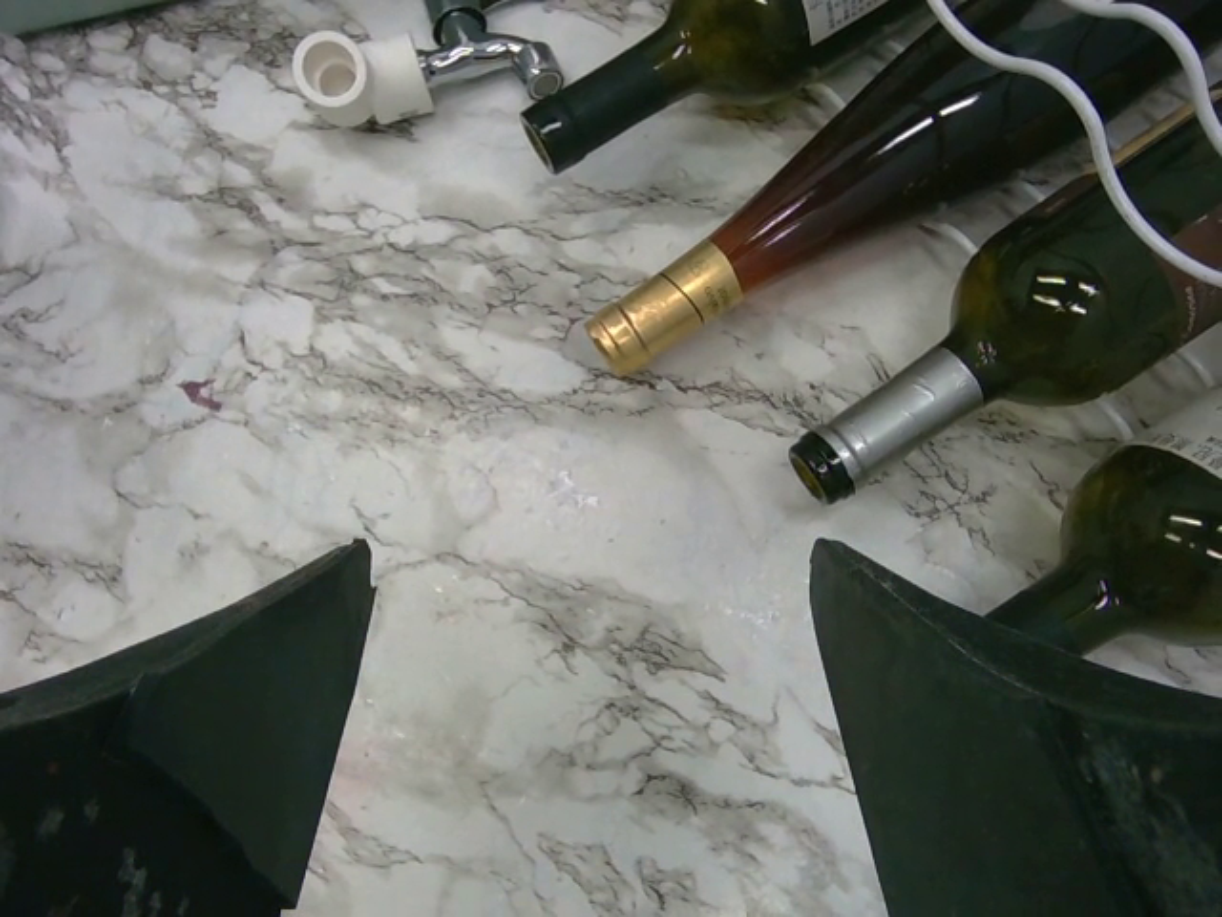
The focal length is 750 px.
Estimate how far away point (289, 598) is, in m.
0.114
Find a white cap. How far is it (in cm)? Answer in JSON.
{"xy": [350, 81], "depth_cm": 35.0}
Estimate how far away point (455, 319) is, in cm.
36.3
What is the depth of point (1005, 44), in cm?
28.2
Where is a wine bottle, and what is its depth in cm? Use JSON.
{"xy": [745, 52], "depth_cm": 31.0}
